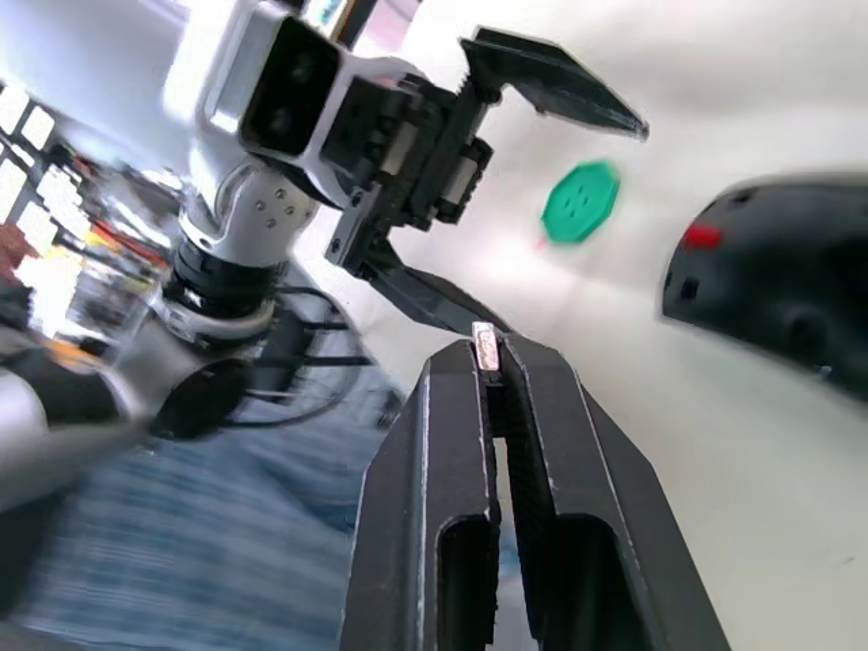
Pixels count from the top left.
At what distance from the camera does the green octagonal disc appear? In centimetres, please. Approximately 27.8 cm.
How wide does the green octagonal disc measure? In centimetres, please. It measures about 4.6 cm.
